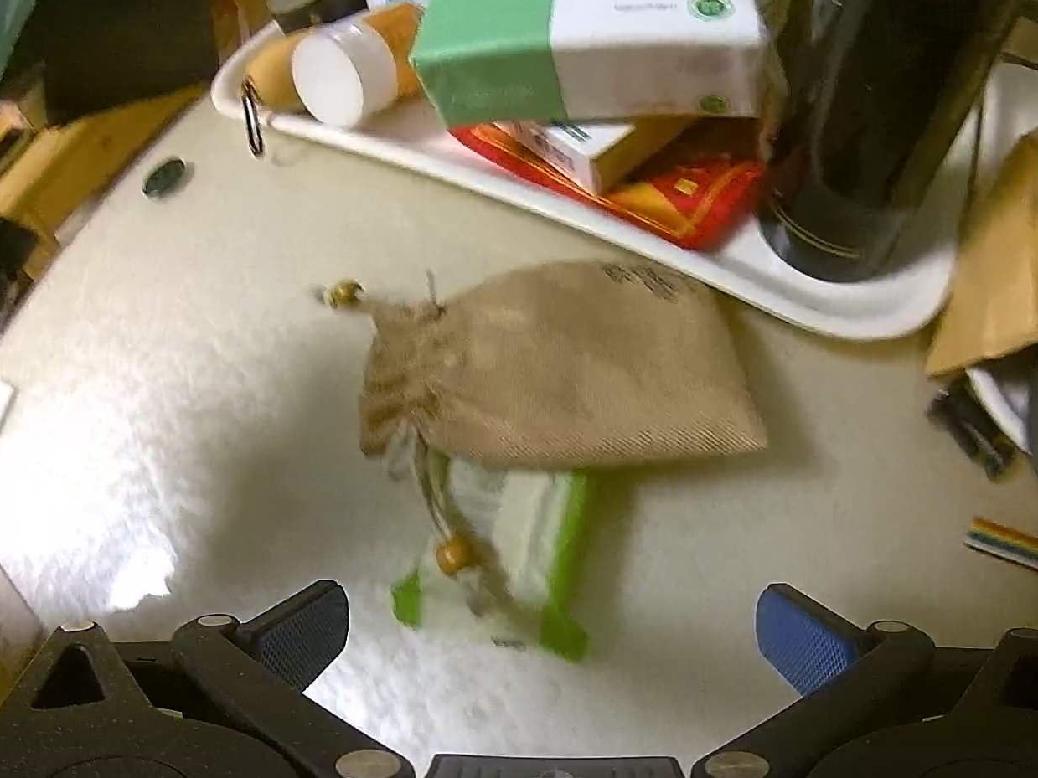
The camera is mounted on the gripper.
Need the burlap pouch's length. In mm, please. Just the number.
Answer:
127
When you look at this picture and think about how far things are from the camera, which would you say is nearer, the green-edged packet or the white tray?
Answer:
green-edged packet
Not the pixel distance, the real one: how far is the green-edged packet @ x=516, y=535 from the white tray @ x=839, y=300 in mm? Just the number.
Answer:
159
